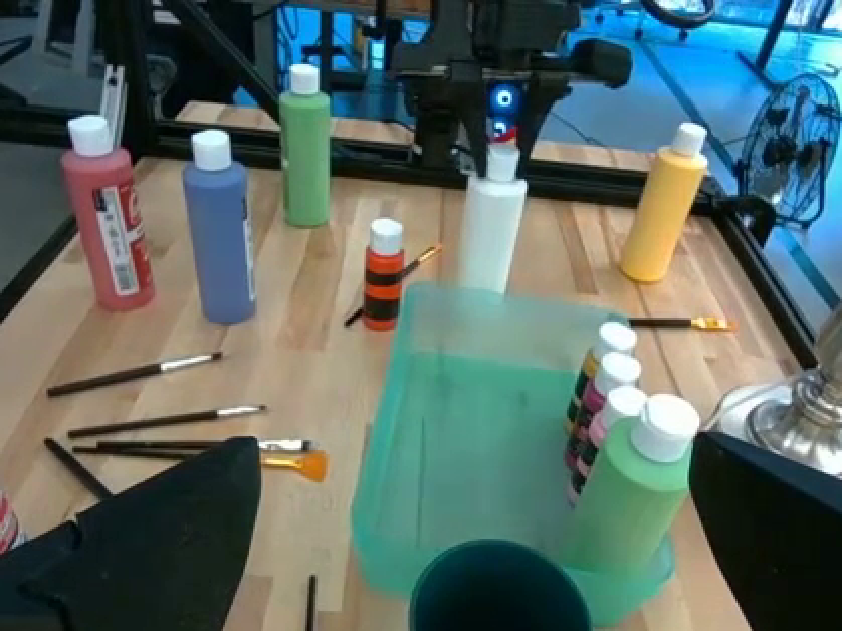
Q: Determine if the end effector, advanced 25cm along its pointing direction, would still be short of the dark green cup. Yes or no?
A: no
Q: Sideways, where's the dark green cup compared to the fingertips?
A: right 2.6cm
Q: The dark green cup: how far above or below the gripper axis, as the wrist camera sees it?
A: down 19.3cm
